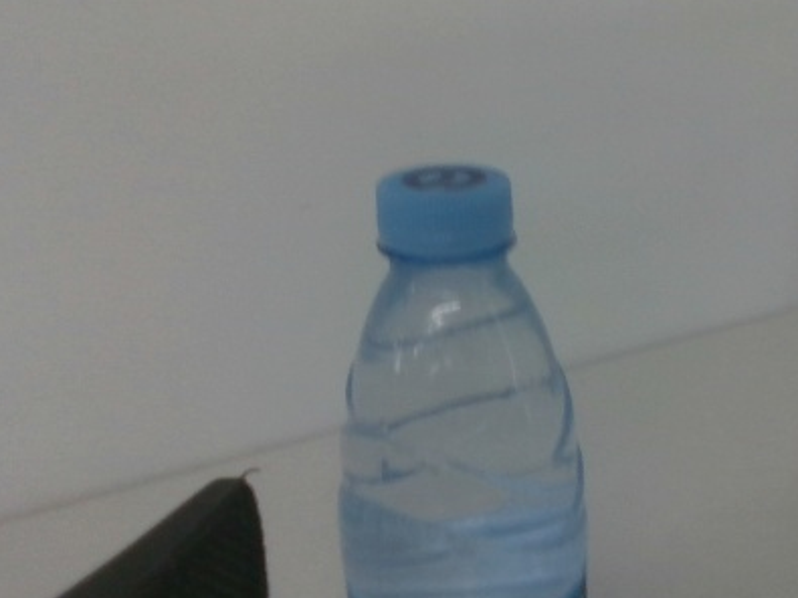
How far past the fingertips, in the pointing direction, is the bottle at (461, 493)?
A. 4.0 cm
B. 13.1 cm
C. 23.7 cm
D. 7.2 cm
D
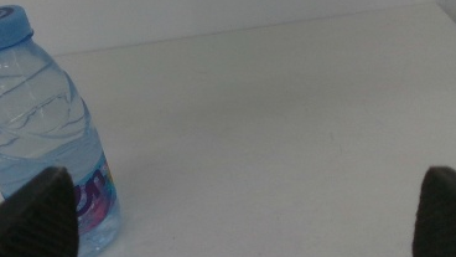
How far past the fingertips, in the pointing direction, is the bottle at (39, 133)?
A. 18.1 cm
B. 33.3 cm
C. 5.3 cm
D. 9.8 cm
A
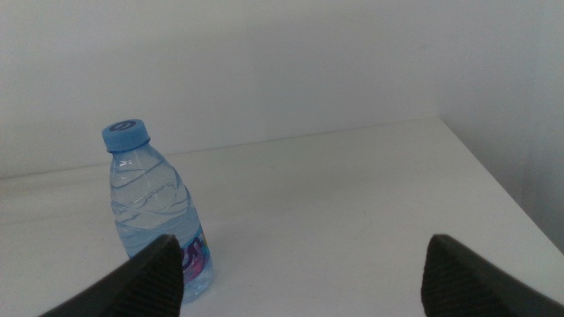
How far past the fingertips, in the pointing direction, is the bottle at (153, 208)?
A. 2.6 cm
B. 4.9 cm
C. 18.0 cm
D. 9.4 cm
C
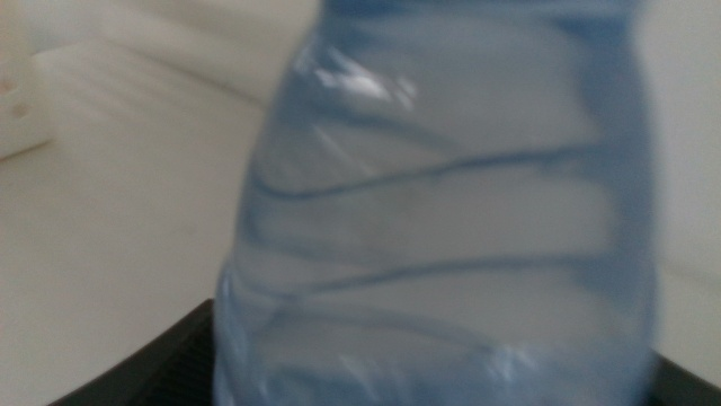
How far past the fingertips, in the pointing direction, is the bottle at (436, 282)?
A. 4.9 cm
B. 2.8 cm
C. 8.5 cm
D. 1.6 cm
C
